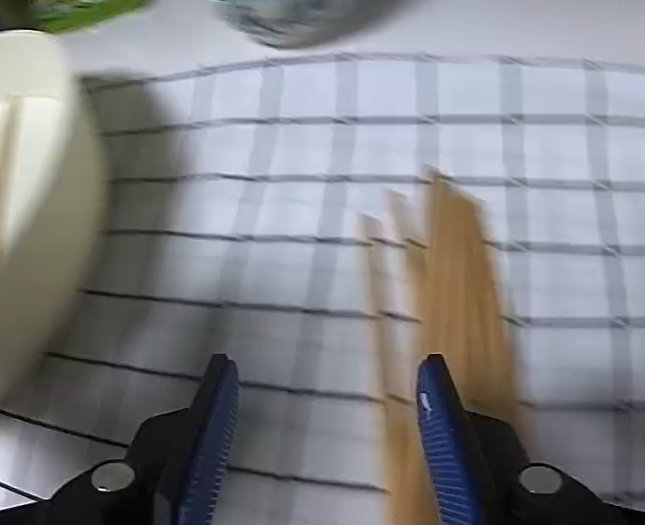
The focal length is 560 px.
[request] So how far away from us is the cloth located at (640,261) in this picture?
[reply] 24.0 centimeters
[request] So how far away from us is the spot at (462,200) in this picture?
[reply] 27.4 centimeters
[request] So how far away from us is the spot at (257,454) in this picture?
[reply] 23.3 centimeters
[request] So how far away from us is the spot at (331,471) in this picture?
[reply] 22.4 centimeters
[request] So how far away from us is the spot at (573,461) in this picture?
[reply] 20.4 centimeters
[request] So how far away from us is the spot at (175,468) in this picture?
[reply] 8.1 centimeters
